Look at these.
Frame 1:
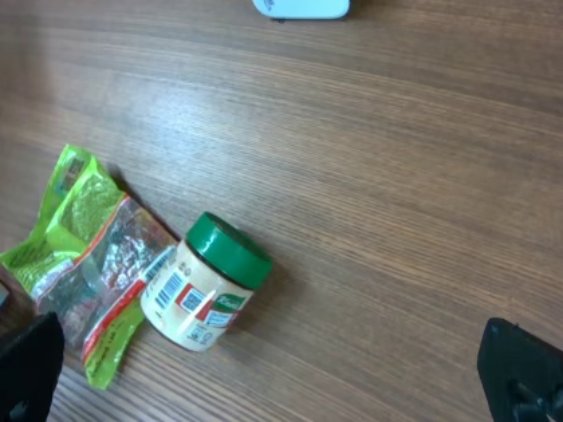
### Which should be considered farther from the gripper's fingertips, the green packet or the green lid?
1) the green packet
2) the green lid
1) the green packet

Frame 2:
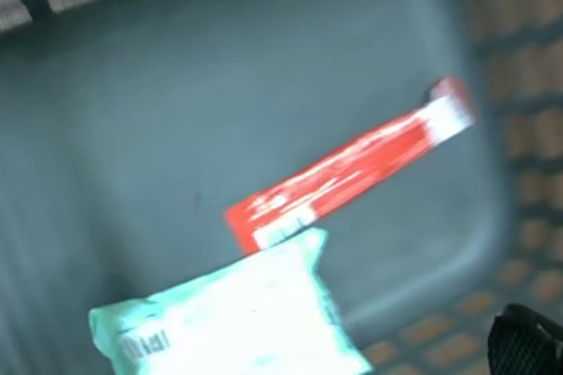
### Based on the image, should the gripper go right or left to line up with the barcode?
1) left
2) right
1) left

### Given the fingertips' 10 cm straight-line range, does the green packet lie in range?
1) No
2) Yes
1) No

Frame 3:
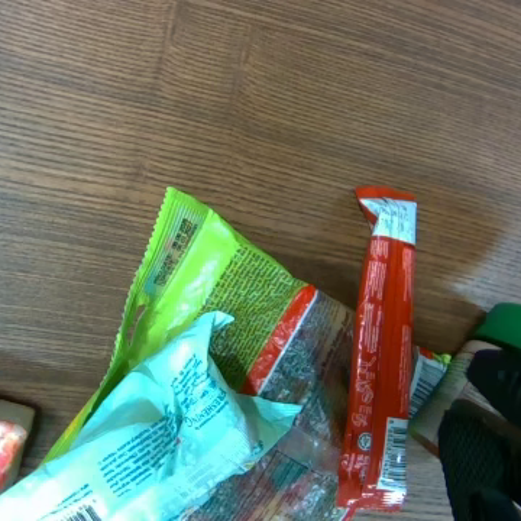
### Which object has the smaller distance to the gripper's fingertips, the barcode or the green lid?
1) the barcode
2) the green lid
1) the barcode

